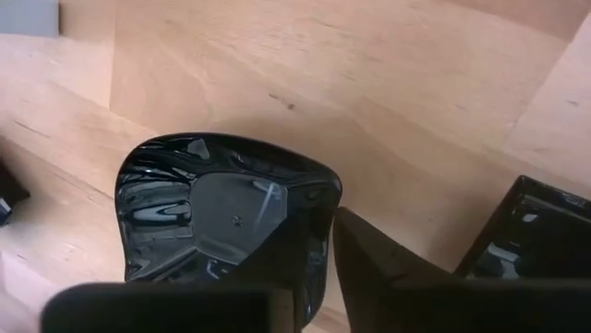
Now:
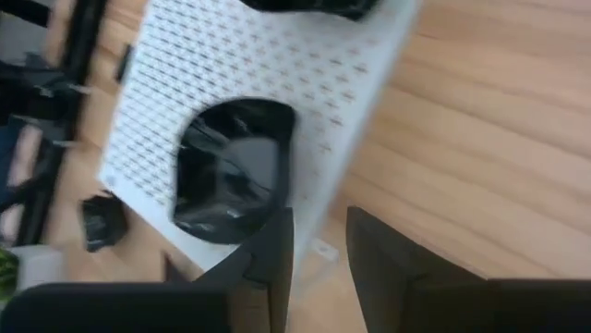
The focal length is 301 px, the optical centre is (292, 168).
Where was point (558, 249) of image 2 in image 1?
out of view
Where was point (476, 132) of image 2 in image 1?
out of view
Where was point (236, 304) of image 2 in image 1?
on the gripper
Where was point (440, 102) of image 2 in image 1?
out of view
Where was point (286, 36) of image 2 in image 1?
out of view
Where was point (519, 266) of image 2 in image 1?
out of view
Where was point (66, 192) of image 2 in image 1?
out of view
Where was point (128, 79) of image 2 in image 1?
out of view
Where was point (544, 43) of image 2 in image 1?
out of view
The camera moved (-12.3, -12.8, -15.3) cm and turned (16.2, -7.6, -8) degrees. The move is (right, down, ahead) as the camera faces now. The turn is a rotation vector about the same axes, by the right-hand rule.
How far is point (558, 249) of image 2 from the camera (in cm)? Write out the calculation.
In image 1: out of view, so can't triangulate
Depth by eye: about 22.9 cm
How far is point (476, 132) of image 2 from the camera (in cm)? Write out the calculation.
In image 1: out of view, so can't triangulate
Depth by eye: about 25.6 cm
